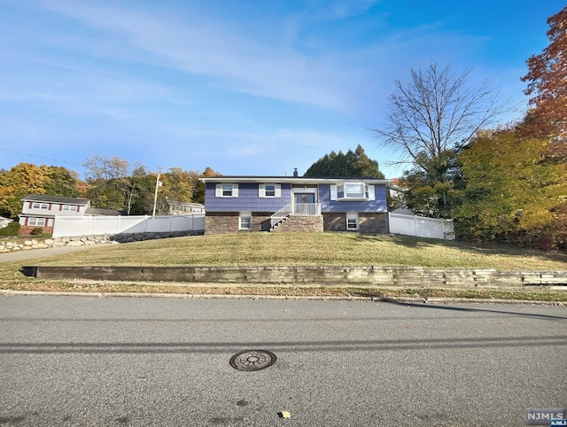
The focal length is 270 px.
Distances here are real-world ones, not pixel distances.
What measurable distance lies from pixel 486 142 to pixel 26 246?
3405 centimetres

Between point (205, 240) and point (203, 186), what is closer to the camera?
point (205, 240)

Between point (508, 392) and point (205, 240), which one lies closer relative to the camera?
point (508, 392)

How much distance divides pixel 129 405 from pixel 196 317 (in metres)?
3.04

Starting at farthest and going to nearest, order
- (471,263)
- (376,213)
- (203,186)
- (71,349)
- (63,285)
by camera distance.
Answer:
(203,186)
(376,213)
(471,263)
(63,285)
(71,349)

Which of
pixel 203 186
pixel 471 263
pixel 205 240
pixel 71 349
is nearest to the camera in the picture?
pixel 71 349

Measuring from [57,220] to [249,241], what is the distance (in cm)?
1794

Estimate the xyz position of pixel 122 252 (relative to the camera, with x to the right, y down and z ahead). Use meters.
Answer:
(-9.06, 2.22, 15.02)

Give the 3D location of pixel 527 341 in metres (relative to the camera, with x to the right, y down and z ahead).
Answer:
(4.28, 2.25, 4.68)

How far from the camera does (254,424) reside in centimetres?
241

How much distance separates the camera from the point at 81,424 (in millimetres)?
2383

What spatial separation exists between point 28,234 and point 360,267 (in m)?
49.7

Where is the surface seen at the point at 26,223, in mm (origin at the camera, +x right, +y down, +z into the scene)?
(-40152, 1590, 41594)

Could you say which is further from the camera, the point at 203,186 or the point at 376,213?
the point at 203,186

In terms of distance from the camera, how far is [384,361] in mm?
3758

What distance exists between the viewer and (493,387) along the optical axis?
3135 millimetres

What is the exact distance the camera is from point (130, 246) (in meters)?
17.2

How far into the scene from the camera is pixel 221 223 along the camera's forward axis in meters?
23.2

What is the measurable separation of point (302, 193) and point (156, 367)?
72.0ft

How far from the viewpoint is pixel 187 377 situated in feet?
10.6

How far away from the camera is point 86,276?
9.55 meters

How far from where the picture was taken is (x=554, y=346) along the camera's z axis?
4453 millimetres

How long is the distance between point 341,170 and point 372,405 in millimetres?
51022
